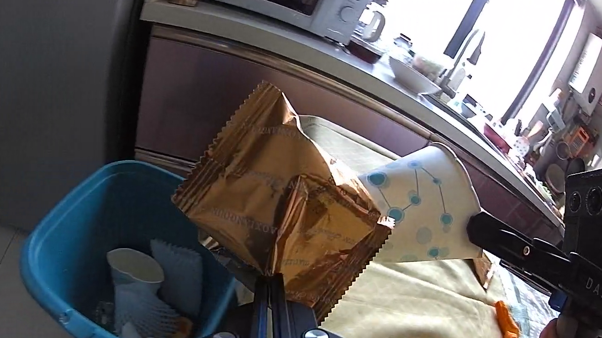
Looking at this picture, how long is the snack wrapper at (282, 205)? 8.3 cm.
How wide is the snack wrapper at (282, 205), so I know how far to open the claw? 5.5 cm.
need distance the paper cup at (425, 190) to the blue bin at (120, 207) 32.1 cm.
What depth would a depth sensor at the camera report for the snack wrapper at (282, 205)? 10.9 cm.
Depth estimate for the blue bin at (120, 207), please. 31.5 cm.
